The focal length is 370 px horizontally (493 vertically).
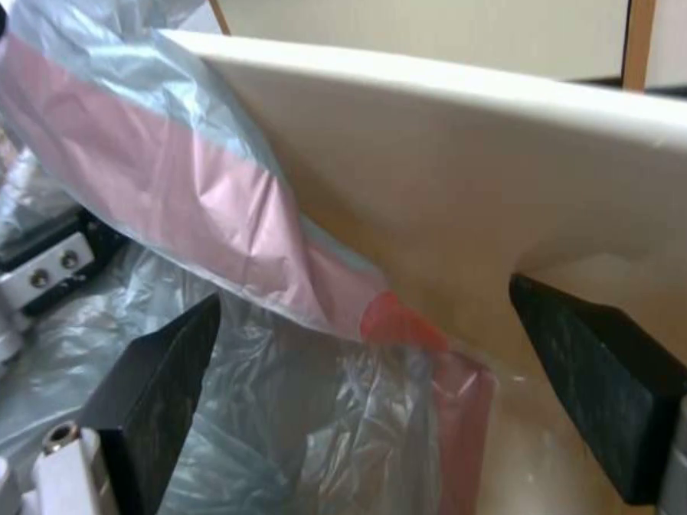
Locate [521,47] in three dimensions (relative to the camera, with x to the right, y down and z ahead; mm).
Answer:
(144, -129, 306)

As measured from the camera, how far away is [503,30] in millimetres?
305

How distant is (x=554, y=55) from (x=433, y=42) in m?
0.10

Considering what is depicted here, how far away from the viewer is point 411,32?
34.0 cm

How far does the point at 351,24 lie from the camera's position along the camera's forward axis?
36.1 cm

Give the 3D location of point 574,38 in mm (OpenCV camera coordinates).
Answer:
(175, -124, 284)

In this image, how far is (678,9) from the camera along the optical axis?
255 mm

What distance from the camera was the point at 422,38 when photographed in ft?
1.11

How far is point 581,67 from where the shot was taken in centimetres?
29.3

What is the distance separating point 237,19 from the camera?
41.7 centimetres

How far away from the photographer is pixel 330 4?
1.179ft

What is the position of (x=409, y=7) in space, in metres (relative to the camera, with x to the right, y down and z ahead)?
(0.057, -0.164, 0.328)

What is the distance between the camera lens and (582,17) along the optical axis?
274 millimetres

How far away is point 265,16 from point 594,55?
0.31 metres
